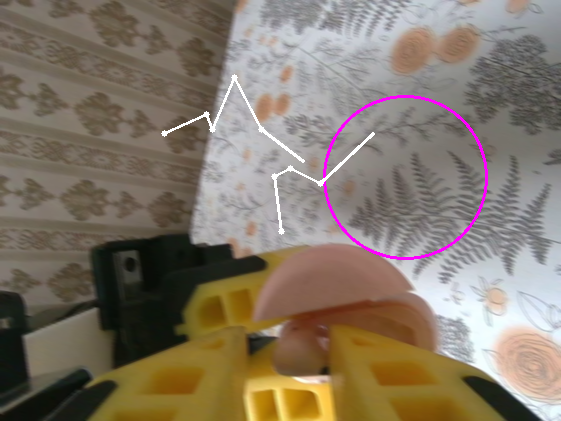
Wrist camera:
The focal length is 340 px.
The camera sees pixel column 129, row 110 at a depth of 22.4 inches.
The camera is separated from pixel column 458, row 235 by 9.8 inches.
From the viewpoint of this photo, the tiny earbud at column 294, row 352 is 3.7 inches away.
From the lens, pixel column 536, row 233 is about 8.3 inches away.
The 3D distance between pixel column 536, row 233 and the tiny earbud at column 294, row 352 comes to 7.7 inches.
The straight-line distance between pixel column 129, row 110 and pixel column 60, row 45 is 4.9 inches.
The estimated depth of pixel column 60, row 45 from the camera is 19.5 inches.
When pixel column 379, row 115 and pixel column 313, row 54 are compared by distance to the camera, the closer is pixel column 379, row 115.
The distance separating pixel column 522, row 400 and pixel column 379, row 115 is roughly 9.4 inches.
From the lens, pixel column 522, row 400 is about 8.2 inches away.
